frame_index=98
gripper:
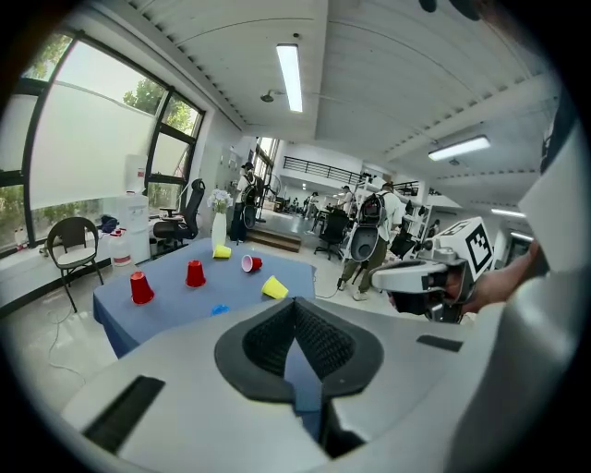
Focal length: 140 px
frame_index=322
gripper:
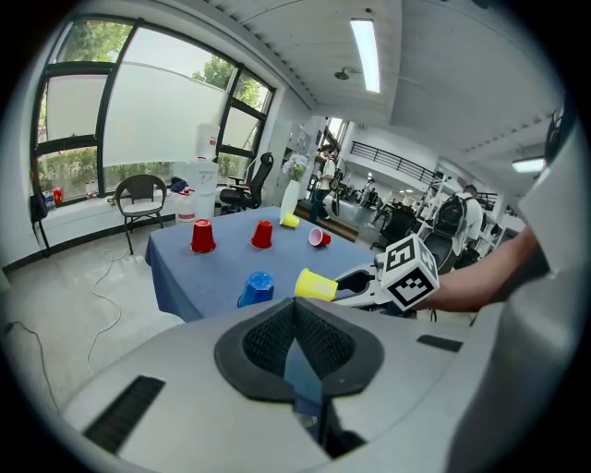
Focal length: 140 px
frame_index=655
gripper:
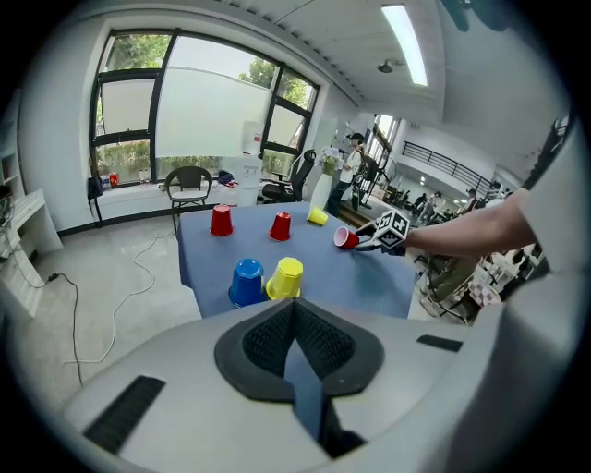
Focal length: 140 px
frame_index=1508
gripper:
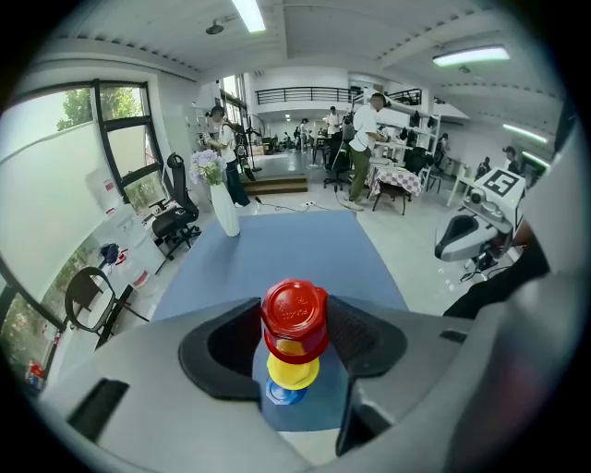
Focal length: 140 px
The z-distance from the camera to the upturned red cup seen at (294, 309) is 0.09 meters.
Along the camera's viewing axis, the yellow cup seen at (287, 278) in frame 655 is 0.24 meters out.
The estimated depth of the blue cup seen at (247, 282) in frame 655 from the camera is 0.21 meters.
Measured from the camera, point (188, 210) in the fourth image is 1.45 meters away.
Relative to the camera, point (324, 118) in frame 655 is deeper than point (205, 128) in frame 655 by 0.77 meters.
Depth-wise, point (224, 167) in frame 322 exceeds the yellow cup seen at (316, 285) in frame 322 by 2.20 meters.
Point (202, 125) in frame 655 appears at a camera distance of 1.49 meters.
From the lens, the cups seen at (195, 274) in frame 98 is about 0.41 meters away.
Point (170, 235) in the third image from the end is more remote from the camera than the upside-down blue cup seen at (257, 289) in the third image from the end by 0.14 meters.
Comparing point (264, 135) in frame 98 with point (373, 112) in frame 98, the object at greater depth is point (264, 135) in frame 98.
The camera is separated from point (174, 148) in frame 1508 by 1.66 meters.
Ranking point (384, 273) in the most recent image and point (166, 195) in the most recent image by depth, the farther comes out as point (166, 195) in the most recent image.
